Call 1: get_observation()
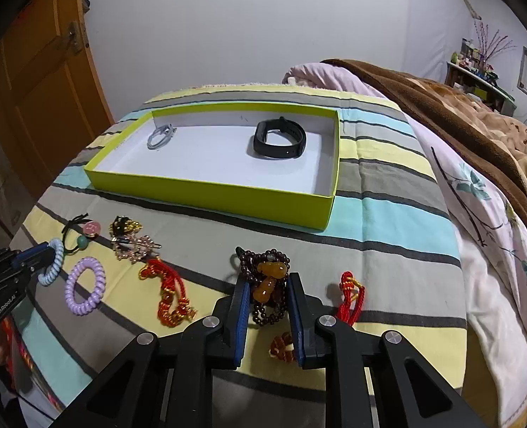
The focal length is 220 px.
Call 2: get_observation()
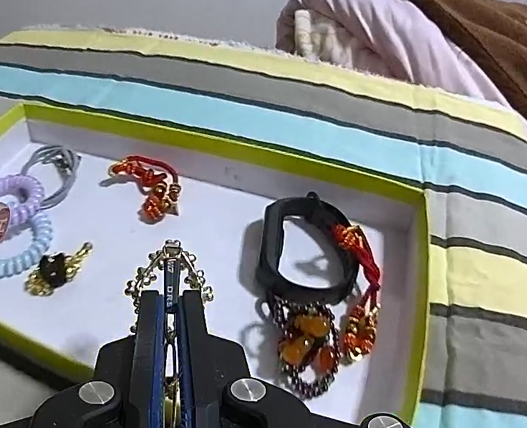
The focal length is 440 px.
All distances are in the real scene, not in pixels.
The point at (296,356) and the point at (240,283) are 2.2 inches apart.
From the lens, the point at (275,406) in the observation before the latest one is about 3.2 inches away.
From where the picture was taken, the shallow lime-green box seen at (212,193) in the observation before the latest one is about 6.2 inches away.
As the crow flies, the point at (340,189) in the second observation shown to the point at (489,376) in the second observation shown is 5.4 inches.
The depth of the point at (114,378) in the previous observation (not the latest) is 1.6 inches.
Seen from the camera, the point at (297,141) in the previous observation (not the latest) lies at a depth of 9.0 inches.
